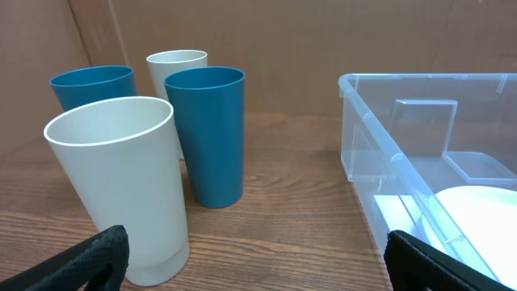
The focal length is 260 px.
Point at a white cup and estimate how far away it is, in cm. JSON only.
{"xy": [171, 65], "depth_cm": 35.9}
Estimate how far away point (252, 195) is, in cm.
37.0
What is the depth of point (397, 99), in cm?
39.3
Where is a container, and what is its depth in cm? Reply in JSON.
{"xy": [430, 140], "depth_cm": 42.0}
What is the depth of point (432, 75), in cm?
36.9
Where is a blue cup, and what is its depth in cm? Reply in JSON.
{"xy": [205, 89], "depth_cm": 25.5}
